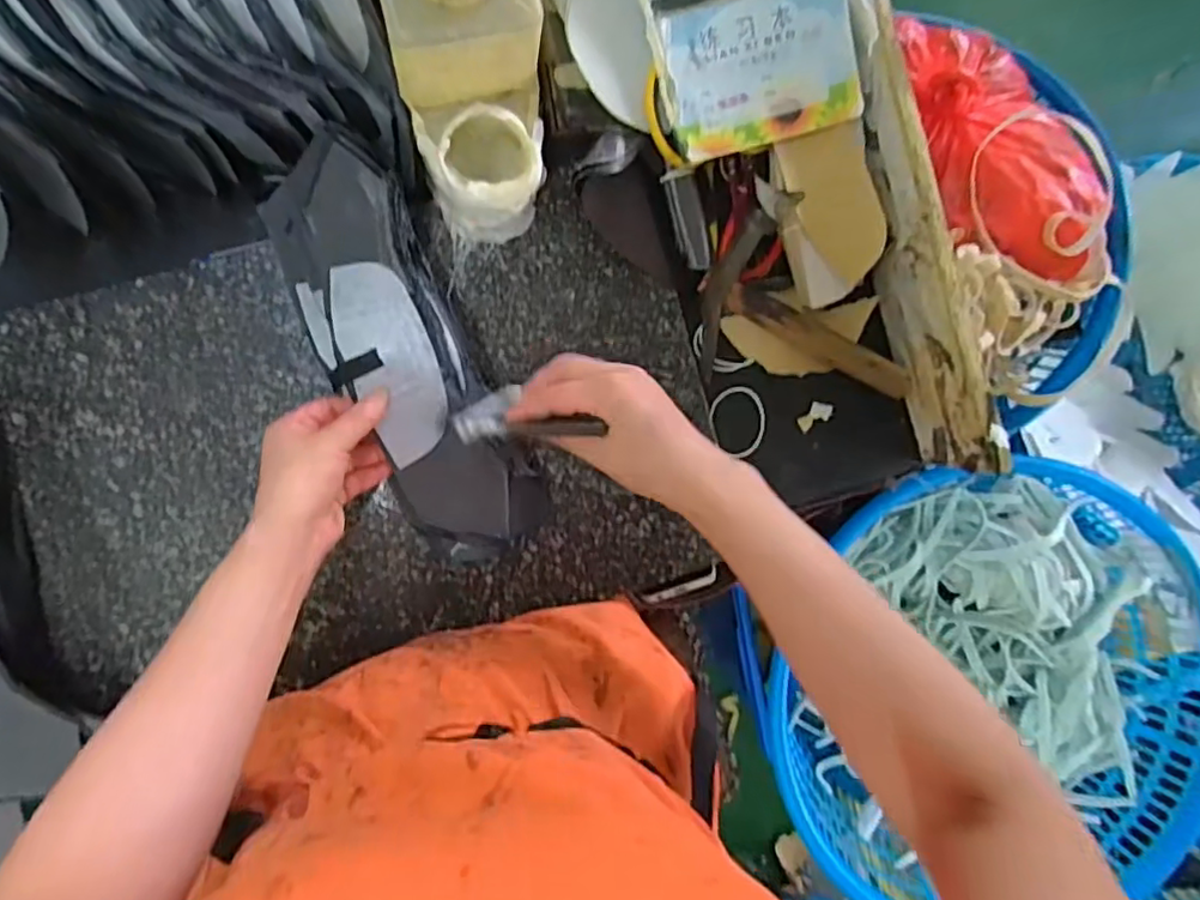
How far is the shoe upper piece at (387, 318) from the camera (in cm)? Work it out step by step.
Endpoints: (300, 157), (498, 554)
Physical size ≈ 32.5 cm
Size in pixels = √((498 - 300)² + (554 - 157)²) = 444 px
Focal length ≈ 690 px
Distance = focal length · physical size / size in pixels = 690 · 32.5 / 444 = 50.5 cm
